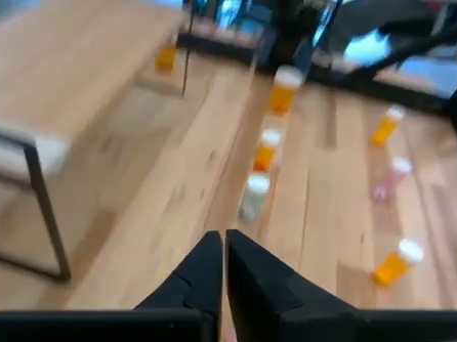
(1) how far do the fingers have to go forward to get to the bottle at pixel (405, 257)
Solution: About 0.21 m.
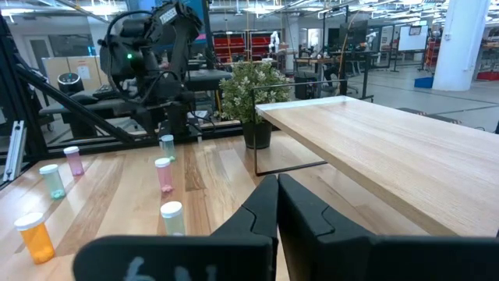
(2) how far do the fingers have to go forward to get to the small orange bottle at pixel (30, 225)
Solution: About 0.16 m.
